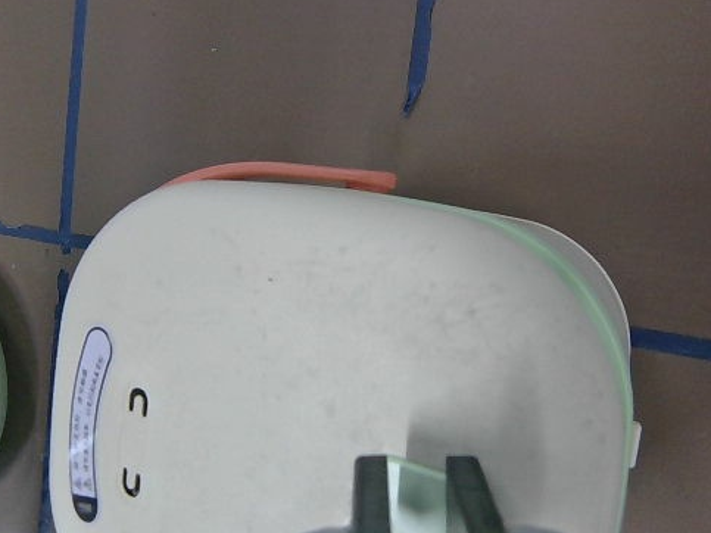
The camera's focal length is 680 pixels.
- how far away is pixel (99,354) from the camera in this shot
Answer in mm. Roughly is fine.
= 221
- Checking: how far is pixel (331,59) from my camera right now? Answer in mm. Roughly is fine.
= 387
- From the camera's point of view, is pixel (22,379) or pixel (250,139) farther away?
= pixel (22,379)
